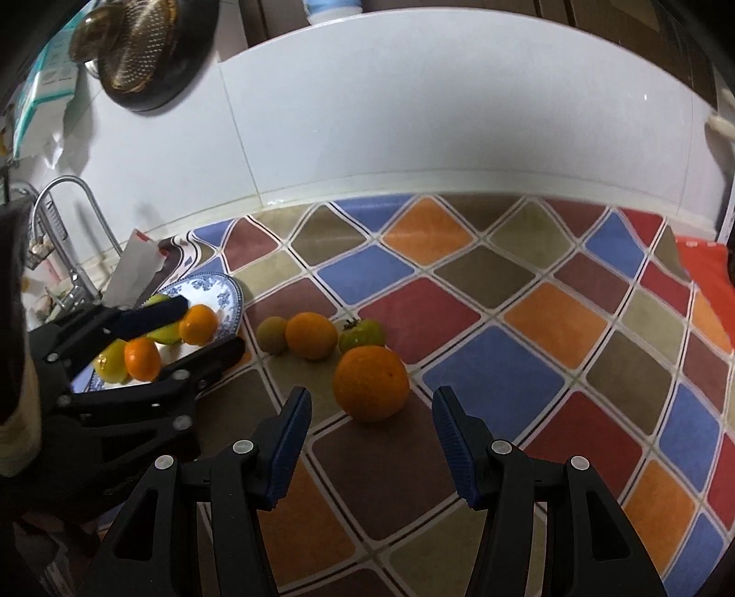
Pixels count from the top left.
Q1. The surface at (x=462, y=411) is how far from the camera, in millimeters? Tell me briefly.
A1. Close to 95 mm.

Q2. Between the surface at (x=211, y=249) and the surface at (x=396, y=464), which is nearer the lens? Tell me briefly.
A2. It looks like the surface at (x=396, y=464) is nearer.

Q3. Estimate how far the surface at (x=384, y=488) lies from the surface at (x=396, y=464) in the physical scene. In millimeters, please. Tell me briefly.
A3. About 15 mm, straight-line.

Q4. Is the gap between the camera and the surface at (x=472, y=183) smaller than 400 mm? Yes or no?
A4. yes

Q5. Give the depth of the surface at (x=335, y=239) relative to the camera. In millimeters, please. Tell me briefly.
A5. Estimated at 299 mm.

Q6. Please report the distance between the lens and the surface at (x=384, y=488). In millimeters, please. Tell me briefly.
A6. 126 mm or so.

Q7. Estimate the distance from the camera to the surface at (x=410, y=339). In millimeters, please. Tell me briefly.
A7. Looks like 193 mm.

